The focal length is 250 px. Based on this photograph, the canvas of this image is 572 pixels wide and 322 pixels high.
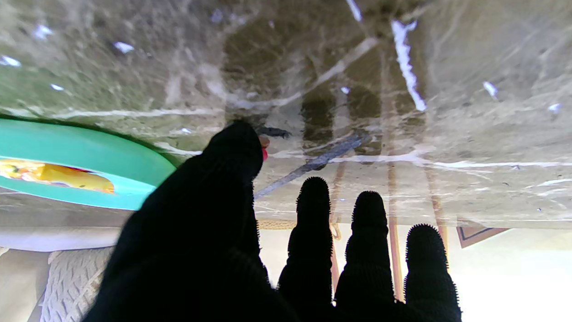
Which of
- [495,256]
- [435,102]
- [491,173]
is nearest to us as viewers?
[435,102]

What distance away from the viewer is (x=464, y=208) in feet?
0.757

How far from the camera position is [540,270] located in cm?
28.8

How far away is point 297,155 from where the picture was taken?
5.58 inches

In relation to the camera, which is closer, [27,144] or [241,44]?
[241,44]

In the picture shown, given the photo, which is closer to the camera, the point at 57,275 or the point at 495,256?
the point at 495,256

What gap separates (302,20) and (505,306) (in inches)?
15.76

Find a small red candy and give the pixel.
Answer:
[265, 153]

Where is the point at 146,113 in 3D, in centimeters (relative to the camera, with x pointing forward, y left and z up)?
(11.1, 6.1, 2.1)

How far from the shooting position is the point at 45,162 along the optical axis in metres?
0.107

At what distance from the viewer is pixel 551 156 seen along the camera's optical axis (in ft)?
0.385

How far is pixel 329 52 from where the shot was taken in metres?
0.071

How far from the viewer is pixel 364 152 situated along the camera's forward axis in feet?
0.428

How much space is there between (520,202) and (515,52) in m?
0.193

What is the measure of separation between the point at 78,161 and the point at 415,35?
13.9 centimetres

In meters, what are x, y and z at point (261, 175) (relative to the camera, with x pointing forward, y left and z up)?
(0.181, 0.018, -0.011)

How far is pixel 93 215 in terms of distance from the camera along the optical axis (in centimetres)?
48.7

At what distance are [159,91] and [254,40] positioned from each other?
0.154 ft
